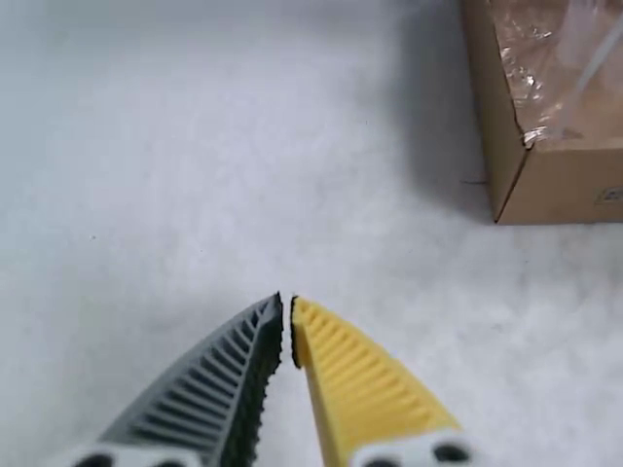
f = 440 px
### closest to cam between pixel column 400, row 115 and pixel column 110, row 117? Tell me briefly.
Pixel column 400, row 115.

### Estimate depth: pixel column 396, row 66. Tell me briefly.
It's about 22.7cm away.

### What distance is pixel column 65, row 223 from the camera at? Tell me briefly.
Depth: 21.8cm.

